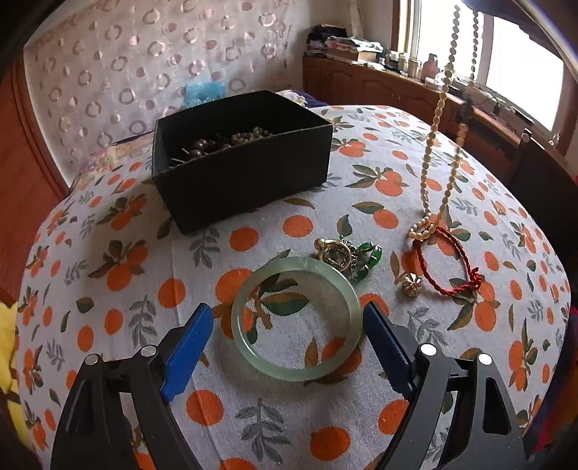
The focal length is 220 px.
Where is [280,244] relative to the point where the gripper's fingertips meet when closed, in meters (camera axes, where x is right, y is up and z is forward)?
(-0.005, 0.036, 0.019)

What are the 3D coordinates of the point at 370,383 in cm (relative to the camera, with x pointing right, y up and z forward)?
(4.3, -7.3, 9.6)

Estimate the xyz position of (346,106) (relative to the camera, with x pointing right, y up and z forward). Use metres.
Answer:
(0.096, 0.233, 0.309)

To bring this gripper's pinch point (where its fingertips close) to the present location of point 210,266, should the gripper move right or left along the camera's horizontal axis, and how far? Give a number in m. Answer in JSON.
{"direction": "left", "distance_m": 0.051}

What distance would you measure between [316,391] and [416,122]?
42.1 cm

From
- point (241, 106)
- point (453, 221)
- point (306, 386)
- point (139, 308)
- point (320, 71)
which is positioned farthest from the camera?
point (320, 71)

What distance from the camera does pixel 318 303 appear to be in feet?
0.41

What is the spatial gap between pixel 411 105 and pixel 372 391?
1472 mm

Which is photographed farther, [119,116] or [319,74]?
[319,74]

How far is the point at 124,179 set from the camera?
8.30 inches

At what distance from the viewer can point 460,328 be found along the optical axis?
0.354ft

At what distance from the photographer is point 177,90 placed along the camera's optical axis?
4.434 ft

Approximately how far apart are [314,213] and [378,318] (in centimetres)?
9.5

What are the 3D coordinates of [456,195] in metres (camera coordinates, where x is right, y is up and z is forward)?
(0.182, 0.055, 0.186)

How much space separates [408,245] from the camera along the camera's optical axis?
0.485ft

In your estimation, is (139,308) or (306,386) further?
(139,308)

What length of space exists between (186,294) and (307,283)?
0.251 ft

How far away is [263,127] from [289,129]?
51mm

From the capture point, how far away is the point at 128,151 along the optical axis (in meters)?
0.89

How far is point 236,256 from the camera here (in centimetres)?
14.4

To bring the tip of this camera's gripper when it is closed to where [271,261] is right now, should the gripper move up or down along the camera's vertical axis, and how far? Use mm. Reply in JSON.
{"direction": "up", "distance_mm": 25}

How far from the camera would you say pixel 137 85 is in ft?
3.63

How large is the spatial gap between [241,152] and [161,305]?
109 millimetres

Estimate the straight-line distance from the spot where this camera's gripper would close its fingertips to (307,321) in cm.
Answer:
1.8

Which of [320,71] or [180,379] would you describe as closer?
[180,379]

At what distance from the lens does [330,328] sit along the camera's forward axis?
0.380ft

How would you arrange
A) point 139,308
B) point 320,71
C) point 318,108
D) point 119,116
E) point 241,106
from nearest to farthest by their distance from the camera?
point 139,308 → point 241,106 → point 318,108 → point 119,116 → point 320,71
